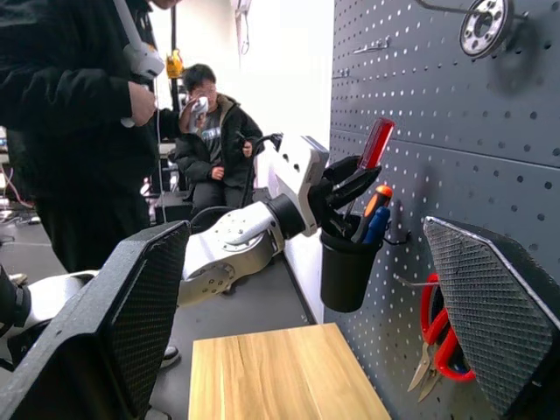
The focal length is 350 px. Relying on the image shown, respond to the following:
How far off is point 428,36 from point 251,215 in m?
0.270

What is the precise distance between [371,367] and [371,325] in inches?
2.98

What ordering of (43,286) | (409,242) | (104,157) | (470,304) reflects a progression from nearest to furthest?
(470,304), (43,286), (409,242), (104,157)

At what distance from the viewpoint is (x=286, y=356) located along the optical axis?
25.07 inches

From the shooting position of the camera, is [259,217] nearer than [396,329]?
Yes

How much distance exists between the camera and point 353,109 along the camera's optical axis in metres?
0.590

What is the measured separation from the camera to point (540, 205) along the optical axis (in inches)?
9.93

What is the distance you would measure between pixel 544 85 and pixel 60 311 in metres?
0.313

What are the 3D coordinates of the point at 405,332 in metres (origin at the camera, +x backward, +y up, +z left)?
(-0.479, -0.171, -0.183)

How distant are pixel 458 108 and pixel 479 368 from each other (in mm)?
312

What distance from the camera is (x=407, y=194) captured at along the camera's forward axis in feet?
1.415

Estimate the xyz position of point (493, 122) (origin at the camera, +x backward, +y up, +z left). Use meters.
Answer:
(-0.288, 0.075, -0.186)

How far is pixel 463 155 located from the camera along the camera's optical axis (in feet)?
1.072

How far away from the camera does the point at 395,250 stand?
47.8 centimetres

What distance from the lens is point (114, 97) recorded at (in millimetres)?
788

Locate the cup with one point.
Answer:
(344, 271)

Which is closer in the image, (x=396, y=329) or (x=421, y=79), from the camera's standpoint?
(x=421, y=79)

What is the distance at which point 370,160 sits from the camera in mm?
387
